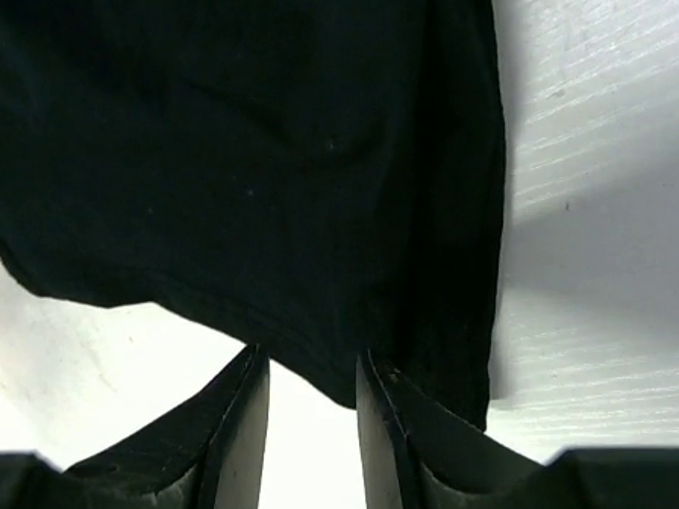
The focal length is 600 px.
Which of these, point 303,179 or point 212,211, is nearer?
point 303,179

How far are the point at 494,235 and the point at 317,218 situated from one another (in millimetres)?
45

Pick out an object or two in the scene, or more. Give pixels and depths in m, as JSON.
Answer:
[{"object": "underwear", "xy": [212, 112], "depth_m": 0.158}]

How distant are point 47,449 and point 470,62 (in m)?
0.40

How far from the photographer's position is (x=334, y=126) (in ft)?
0.47

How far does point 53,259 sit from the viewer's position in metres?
0.21

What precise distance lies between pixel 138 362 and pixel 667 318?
0.22 meters

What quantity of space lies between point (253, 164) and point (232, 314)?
61mm

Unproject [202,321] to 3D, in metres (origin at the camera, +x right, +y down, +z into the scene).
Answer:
(-0.049, 0.024, 0.212)

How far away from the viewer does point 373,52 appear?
12.7cm

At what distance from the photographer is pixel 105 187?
18.8cm

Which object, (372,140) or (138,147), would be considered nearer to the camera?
(372,140)

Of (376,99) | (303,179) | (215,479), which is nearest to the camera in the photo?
(215,479)

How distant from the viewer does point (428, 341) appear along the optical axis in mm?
161

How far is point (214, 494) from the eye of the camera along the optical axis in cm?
7.6

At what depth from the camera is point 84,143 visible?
17.8 centimetres

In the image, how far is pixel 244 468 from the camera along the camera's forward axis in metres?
0.10

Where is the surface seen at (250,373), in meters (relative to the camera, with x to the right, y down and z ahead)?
(-0.018, 0.024, 0.120)
